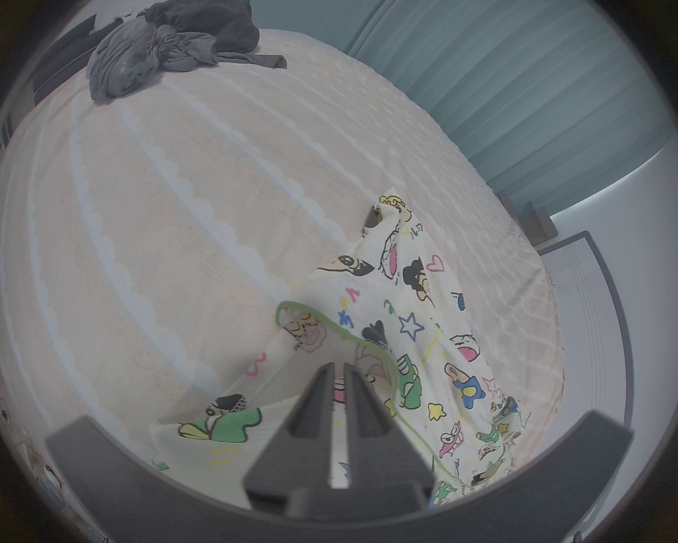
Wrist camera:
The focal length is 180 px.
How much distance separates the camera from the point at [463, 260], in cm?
Maybe 27.5 centimeters.

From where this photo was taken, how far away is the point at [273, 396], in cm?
The point at [273, 396] sits about 9.8 centimeters away.

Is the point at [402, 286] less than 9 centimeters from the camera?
Nope.

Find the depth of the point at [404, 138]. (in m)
The depth is 0.352 meters.

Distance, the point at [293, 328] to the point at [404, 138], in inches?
Somewhere around 17.9 inches.

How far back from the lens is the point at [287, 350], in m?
That's 0.113 meters.

